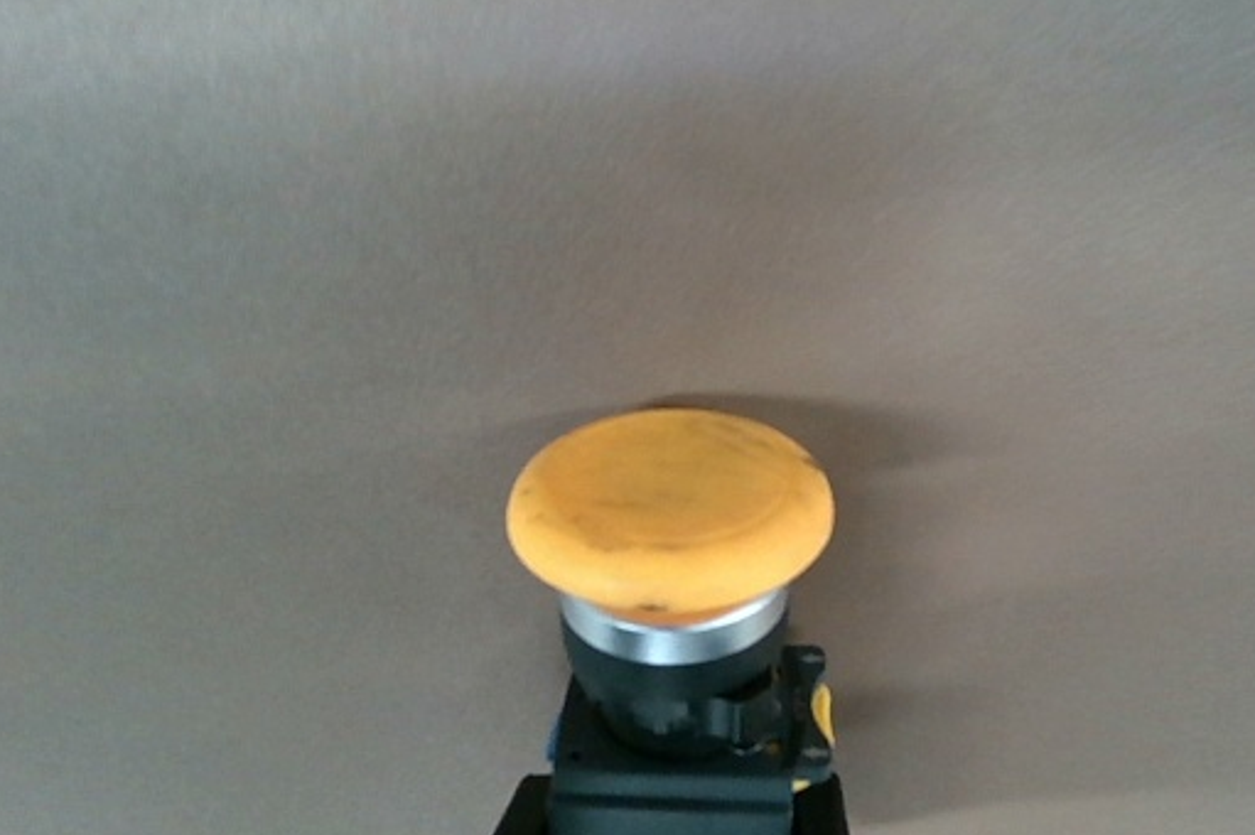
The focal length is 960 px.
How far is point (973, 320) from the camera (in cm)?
12.7
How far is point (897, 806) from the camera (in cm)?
16.7
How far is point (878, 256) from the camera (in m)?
0.123
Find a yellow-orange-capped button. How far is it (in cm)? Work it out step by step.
Location: (664, 516)
Edge pixels: (507, 516), (831, 516)
Span in the image = 831 - 507 = 324 px
Physical span ≈ 4.0 cm
Depth = focal length × physical span / span in the image = 960 × 4.0 / 324 = 11.9 cm
